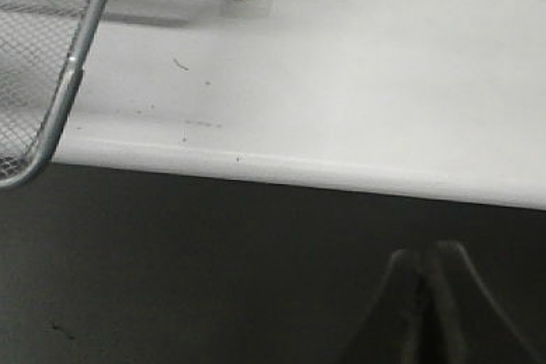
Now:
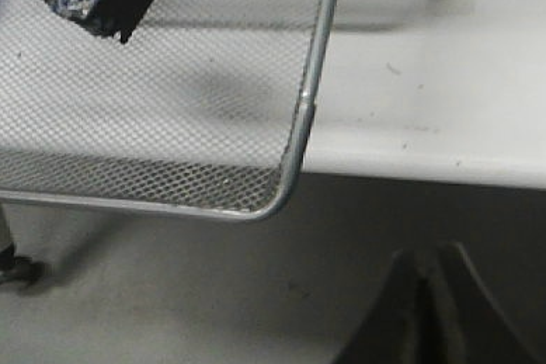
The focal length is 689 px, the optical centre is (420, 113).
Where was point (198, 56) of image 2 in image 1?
out of view
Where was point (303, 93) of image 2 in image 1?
[71, 58]
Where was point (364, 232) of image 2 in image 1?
[149, 263]
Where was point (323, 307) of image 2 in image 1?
[93, 345]
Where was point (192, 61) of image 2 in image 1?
out of view
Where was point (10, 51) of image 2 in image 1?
out of view
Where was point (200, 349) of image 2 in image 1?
out of view
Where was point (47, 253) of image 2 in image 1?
out of view
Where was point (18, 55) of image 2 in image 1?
out of view
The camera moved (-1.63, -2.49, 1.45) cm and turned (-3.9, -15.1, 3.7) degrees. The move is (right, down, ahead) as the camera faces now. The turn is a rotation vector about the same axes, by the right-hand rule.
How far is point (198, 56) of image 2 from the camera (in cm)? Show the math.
In image 1: out of view, so can't triangulate
Estimated depth ~ 43.4 cm
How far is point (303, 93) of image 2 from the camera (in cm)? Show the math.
In image 1: (71, 58)
Lens distortion: small
Corrected for the turn = (71, 58) rotated by (3.9, 15.1, -3.7) degrees = (271, 33)
Disparity in y = 33 - 93 = -60 px
Pixels from centre = 33 - 113 = -80 px
Depth = (focal length * move down - pixels from centre * move ahead) / disparity = (689 * (-2.49) - (-80) * 1.45) / (-60) = (-1715.61 - (-116)) / (-60) = -1599.61 / (-60) = 26.7 cm
